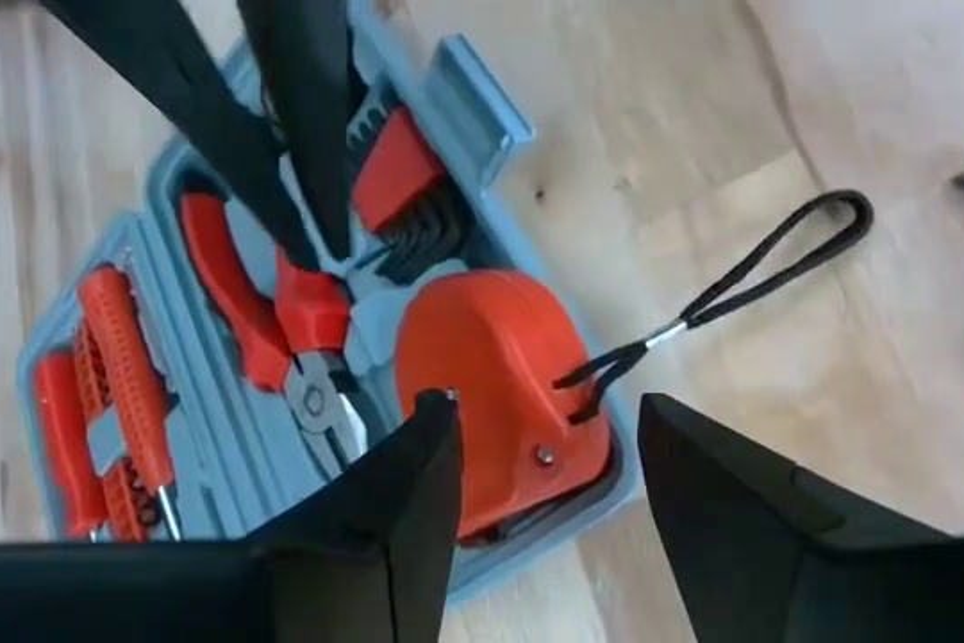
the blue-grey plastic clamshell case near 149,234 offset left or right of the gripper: 15 cm left.
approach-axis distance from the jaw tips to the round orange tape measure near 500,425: 1 cm.
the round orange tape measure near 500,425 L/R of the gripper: Left.
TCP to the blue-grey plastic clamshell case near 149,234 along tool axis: 13 cm.
